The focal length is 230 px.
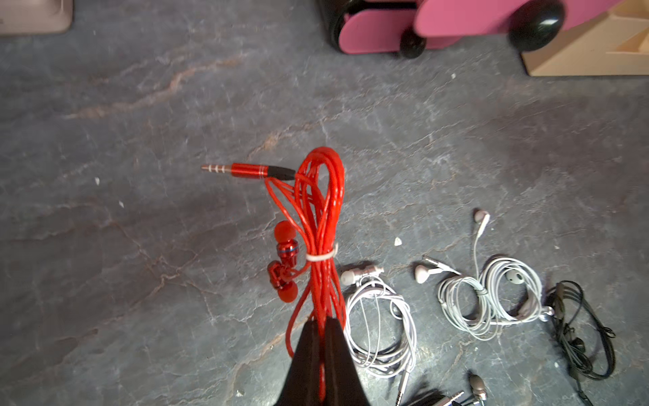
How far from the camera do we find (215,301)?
7.84 inches

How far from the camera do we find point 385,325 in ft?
0.731

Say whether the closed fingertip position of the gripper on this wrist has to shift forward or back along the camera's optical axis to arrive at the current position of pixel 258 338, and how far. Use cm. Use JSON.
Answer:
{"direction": "forward", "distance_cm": 10.4}

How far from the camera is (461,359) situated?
0.230m

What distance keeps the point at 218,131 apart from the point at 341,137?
0.131 m

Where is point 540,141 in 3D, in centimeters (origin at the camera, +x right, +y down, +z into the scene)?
(31.2, -8.0, 32.5)

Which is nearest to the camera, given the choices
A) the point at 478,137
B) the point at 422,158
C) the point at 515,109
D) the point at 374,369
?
the point at 374,369

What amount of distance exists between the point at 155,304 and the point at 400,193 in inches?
10.03

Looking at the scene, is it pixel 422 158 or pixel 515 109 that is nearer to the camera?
pixel 422 158

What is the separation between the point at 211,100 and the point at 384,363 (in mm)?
298

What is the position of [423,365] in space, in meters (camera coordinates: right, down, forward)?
(0.098, 0.150, 0.221)

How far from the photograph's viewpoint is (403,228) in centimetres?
25.1

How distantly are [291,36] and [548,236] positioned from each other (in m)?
0.400

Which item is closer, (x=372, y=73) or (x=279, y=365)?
(x=279, y=365)

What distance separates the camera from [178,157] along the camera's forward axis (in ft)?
0.725

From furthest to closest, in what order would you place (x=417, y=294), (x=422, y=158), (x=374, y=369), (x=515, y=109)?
(x=515, y=109), (x=422, y=158), (x=417, y=294), (x=374, y=369)

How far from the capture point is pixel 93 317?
0.180m

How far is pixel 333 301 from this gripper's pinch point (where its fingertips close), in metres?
0.014

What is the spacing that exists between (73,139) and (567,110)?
24.71 inches

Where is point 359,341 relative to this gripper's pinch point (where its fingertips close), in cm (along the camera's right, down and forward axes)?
(3.5, 7.3, 12.0)

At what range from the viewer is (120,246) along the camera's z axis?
194 millimetres

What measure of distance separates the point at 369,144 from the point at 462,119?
0.143 meters

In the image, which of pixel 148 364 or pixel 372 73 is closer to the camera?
pixel 148 364

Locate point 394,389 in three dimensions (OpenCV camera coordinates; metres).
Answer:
(0.067, 0.163, 0.211)

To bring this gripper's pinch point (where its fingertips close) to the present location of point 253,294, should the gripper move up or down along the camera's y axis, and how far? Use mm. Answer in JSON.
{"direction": "down", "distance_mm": 28}

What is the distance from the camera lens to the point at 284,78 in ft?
0.868

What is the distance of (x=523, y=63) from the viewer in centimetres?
35.6
